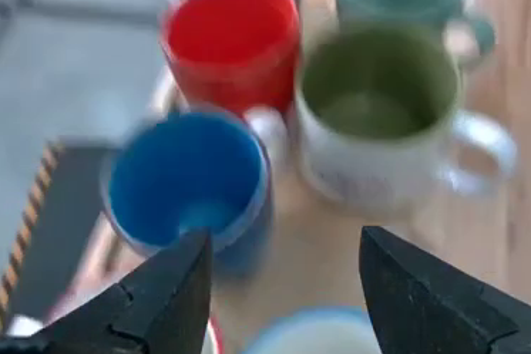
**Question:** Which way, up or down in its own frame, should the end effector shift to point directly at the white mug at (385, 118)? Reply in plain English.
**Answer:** The gripper should go down.

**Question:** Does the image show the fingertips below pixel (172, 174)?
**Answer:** Yes.

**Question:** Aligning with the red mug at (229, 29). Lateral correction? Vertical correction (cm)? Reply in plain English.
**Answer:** Just 2.5 centimetres left and 3.7 centimetres up.

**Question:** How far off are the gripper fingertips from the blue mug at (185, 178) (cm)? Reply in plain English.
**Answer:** Something like 18.6 centimetres.

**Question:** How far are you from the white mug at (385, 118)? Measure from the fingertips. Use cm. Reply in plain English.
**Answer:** roughly 22.7 centimetres

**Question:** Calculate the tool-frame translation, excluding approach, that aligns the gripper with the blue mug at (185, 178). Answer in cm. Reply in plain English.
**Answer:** Move 5.2 centimetres left and 5.0 centimetres down.

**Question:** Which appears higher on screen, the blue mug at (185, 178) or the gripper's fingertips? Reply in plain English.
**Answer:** The blue mug at (185, 178) is higher in the photo.

